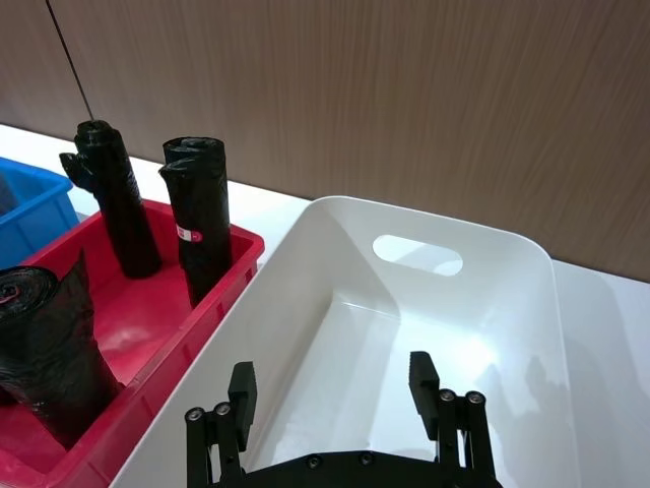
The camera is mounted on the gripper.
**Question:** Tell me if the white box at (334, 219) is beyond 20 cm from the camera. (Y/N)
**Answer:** Y

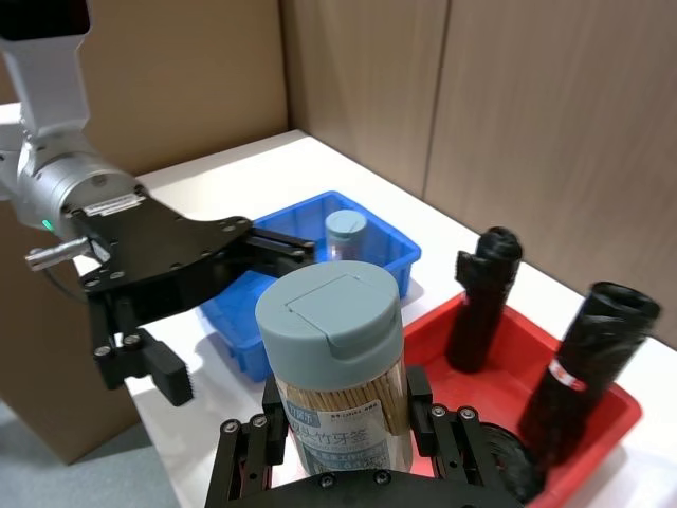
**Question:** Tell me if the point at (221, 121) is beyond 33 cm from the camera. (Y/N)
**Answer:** Y

